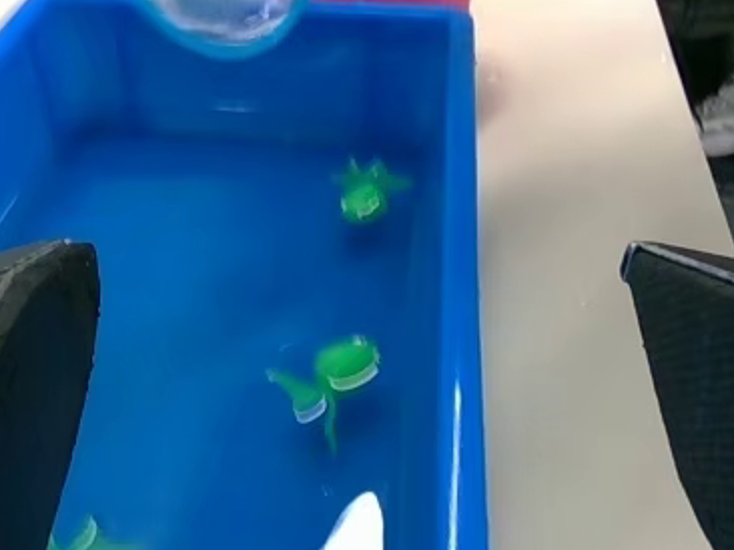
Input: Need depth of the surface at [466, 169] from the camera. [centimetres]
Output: Around 26.4 centimeters.
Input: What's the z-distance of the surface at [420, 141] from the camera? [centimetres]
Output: Around 35.6 centimeters.
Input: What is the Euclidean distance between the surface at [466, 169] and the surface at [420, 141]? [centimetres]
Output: Around 9.6 centimeters.
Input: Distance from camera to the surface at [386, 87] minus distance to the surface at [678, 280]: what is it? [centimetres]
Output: Around 24.9 centimeters.
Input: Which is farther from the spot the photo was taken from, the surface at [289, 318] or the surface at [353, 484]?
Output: The surface at [289, 318].
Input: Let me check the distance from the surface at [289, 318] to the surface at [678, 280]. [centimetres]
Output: Around 21.6 centimeters.
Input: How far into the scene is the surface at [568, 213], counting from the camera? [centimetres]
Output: Around 37.3 centimeters.
